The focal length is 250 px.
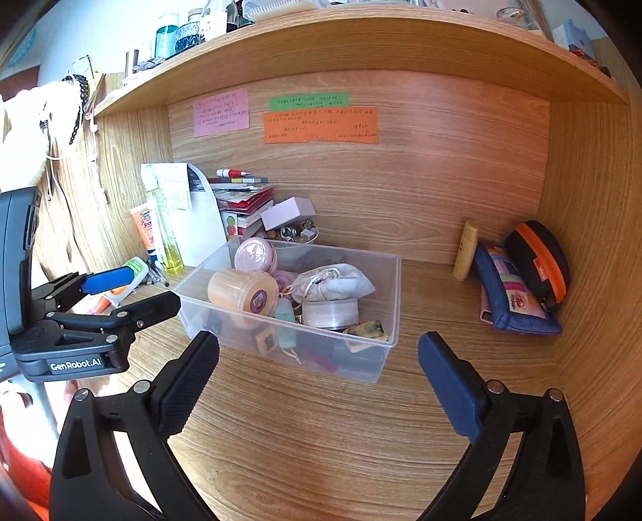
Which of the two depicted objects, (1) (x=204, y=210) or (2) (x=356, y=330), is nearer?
(2) (x=356, y=330)

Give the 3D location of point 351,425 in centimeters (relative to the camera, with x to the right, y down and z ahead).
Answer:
(3.2, 15.1, 20.0)

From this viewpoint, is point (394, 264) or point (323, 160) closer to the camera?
point (394, 264)

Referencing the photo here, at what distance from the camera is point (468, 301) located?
0.339 meters

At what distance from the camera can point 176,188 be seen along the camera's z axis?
0.326 m

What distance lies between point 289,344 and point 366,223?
0.937 feet

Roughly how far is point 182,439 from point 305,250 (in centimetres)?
29.3

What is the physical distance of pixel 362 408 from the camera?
216mm

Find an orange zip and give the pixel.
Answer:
[543, 257]

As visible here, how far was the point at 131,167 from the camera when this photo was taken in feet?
1.250

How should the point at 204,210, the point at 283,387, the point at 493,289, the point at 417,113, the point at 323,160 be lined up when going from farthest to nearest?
the point at 323,160 → the point at 204,210 → the point at 417,113 → the point at 493,289 → the point at 283,387

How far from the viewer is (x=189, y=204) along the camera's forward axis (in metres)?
0.320

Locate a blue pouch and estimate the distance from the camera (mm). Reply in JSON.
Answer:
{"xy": [510, 297], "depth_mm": 249}

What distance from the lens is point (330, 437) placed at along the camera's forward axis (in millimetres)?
189

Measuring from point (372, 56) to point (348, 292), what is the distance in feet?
1.072

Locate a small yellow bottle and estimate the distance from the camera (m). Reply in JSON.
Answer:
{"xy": [466, 251], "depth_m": 0.354}

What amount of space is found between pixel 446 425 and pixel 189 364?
238mm

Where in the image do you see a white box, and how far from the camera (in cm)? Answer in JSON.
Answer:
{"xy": [287, 213], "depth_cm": 40.2}

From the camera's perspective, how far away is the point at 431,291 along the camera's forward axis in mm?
368

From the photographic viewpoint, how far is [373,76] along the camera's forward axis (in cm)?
30.4

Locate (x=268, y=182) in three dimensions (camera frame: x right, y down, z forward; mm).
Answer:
(-96, -165, 462)
